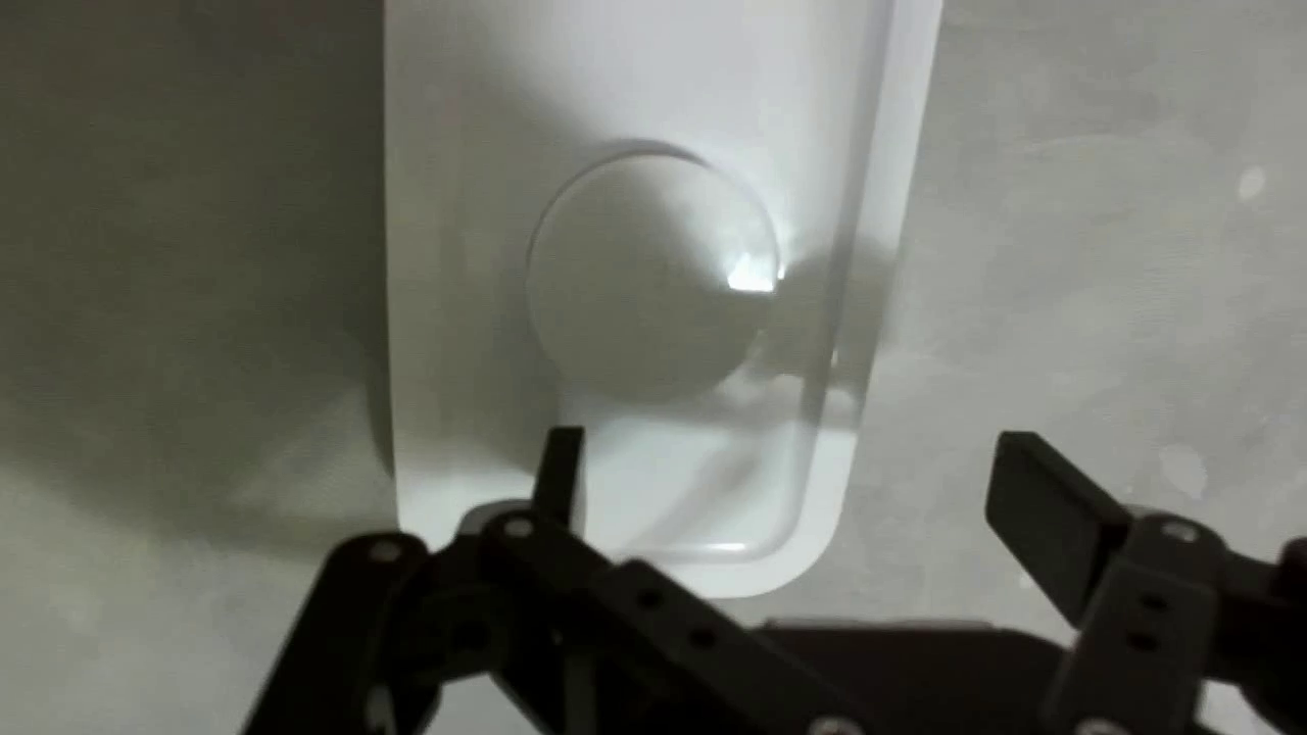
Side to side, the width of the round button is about 62 mm.
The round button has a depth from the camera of 184 mm.
